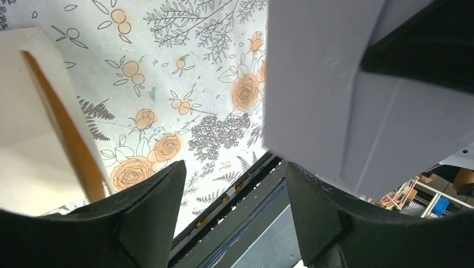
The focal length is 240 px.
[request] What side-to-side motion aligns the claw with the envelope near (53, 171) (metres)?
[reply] 0.14 metres to the left.
